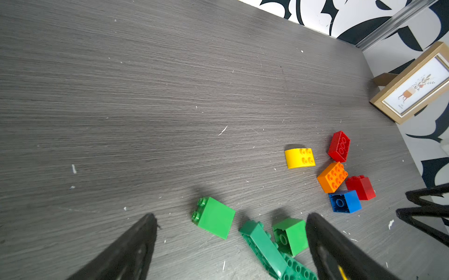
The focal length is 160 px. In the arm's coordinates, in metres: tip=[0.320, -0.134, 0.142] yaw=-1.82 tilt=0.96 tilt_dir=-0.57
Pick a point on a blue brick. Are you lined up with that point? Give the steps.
Blue brick: pixel (345, 201)
Going straight down, the gripper lands at: (189, 216)
Offset right in the image ~ 0.280 m
Offset up in the image ~ 0.019 m
Image right, in the arm's axes = (cos(yaw), sin(yaw)) = (cos(-1.82), sin(-1.82)) = (-0.247, -0.969)
Image up, in the arm's axes = (-sin(yaw), cos(yaw)) = (0.969, -0.247)
Move = offset right * image right + offset up * image up = 0.280 * (-0.247, -0.969) + 0.019 * (0.969, -0.247) = (-0.051, -0.276) m
Goal = tip + move = (0.320, -0.134) + (-0.051, -0.276) = (0.269, -0.410) m
Distance to move = sqrt((-0.051)**2 + (-0.276)**2) = 0.281 m
Lined up (within 0.02 m)? 0.281 >= 0.02, so no
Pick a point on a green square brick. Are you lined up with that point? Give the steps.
Green square brick: pixel (212, 217)
Going straight down, the gripper lands at: (189, 216)
Offset right in the image ~ 0.023 m
Offset up in the image ~ 0.000 m
Image right, in the arm's axes = (cos(yaw), sin(yaw)) = (cos(-1.82), sin(-1.82)) = (-0.247, -0.969)
Image up, in the arm's axes = (-sin(yaw), cos(yaw)) = (0.969, -0.247)
Move = offset right * image right + offset up * image up = 0.023 * (-0.247, -0.969) + 0.000 * (0.969, -0.247) = (-0.006, -0.022) m
Goal = tip + move = (0.320, -0.134) + (-0.006, -0.022) = (0.314, -0.156) m
Distance to move = sqrt((-0.006)**2 + (-0.022)**2) = 0.023 m
Lined up (within 0.02 m)? 0.023 >= 0.02, so no
